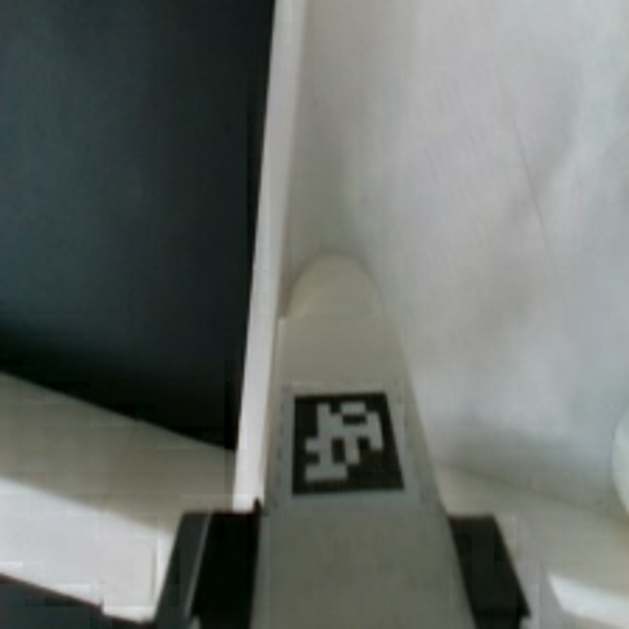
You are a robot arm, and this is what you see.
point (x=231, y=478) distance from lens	15 centimetres
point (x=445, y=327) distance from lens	14 centimetres
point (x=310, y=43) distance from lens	13 centimetres
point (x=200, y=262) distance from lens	14 centimetres
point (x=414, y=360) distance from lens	15 centimetres
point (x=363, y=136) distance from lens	13 centimetres
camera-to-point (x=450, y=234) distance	14 centimetres
